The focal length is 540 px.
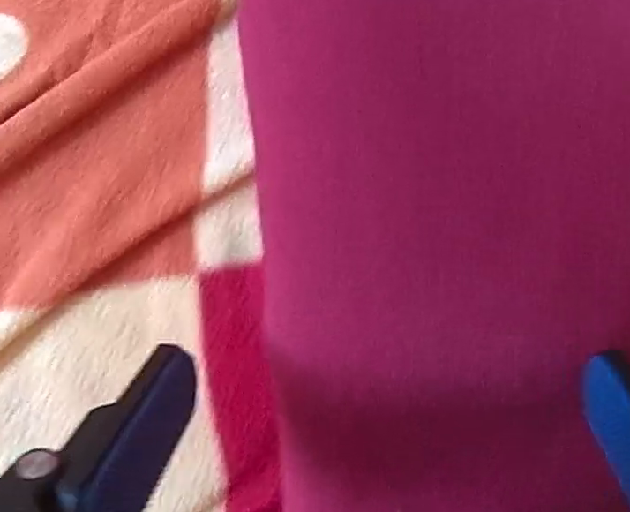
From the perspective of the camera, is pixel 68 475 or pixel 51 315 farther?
pixel 51 315

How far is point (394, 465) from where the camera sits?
11.8cm

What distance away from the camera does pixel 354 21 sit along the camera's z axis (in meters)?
0.127

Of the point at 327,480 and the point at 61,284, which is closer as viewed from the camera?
the point at 327,480

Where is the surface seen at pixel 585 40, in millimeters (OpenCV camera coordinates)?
(79, -63, 135)

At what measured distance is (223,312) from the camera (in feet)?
0.537

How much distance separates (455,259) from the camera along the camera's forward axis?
12.2 centimetres

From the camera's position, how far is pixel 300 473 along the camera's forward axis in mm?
123

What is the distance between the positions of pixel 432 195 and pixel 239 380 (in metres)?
0.079

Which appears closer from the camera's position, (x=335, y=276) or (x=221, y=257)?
(x=335, y=276)

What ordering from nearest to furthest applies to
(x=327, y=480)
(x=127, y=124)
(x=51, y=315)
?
(x=327, y=480) → (x=51, y=315) → (x=127, y=124)

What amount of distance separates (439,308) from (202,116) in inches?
4.26

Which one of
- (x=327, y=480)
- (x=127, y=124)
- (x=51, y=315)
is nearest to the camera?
(x=327, y=480)

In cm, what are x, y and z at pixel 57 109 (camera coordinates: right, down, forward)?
(-8.9, -4.7, 16.5)

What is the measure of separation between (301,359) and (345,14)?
0.279 ft

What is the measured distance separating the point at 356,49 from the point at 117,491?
10.9 centimetres

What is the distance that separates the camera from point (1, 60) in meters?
0.171

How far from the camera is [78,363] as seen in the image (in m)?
0.149

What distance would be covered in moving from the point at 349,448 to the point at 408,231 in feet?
0.170

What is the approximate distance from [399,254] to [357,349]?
23mm

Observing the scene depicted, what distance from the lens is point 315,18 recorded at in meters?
0.128

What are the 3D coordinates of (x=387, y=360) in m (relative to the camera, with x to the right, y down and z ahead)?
(0.016, 0.023, 0.118)

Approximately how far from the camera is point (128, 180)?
0.170 meters
